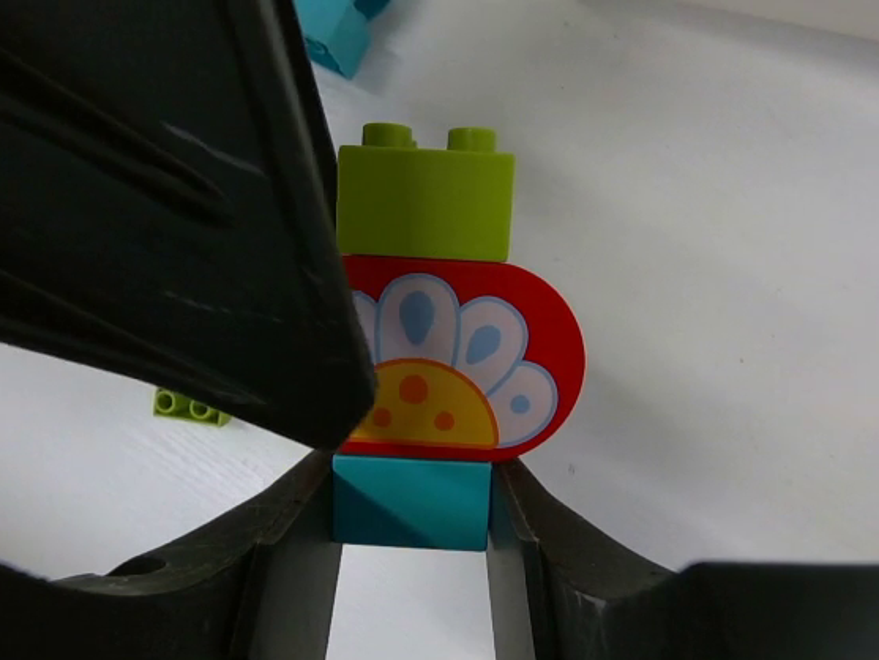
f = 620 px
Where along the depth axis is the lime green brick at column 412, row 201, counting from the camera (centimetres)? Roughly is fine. I'd estimate 11 centimetres.
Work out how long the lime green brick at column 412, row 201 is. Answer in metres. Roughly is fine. Roughly 0.03 metres.
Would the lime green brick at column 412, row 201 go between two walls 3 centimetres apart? yes
